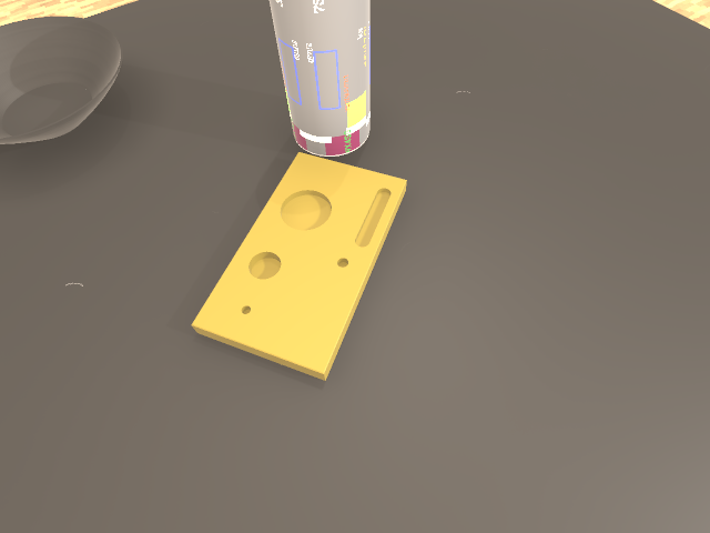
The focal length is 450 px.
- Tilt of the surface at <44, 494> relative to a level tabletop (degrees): 0
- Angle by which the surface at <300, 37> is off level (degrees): 90
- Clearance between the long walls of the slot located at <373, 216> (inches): 0.3
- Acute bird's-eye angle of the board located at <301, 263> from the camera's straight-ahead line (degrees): 23
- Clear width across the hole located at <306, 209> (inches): 1.2
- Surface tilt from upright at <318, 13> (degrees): 0
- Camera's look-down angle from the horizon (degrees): 58
